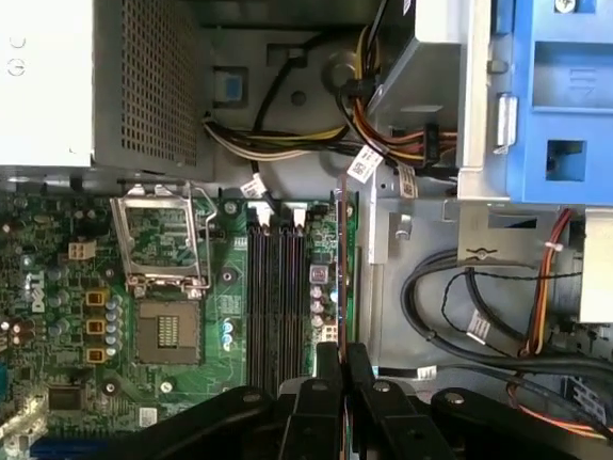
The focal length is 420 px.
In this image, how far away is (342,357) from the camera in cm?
16.1

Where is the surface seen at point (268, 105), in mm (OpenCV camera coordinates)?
(-24, -80, 269)

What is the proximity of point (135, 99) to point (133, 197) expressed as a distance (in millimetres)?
100

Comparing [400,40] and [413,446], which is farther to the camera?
[400,40]

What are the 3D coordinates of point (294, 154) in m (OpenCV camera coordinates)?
(-0.007, -0.048, 0.268)

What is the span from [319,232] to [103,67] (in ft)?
0.540

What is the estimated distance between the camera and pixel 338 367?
0.139m

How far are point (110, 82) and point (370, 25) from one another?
6.11 inches

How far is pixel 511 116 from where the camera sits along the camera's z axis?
11.4 cm

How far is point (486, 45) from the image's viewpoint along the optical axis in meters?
0.112

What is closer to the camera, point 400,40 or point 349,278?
point 400,40

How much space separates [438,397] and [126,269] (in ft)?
0.691

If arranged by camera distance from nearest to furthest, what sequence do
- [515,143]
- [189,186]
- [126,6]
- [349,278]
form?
[515,143]
[126,6]
[189,186]
[349,278]

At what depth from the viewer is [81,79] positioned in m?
0.120

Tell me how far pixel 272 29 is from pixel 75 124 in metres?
0.182

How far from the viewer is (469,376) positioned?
0.282 meters

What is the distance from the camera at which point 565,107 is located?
0.115 metres

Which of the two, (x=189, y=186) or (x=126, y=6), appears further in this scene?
(x=189, y=186)

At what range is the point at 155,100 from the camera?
0.561 feet

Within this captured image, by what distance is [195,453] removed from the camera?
0.090m

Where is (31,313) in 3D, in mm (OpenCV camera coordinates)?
(-178, 54, 273)

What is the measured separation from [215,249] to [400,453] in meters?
0.203

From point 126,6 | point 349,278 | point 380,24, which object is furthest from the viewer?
point 349,278
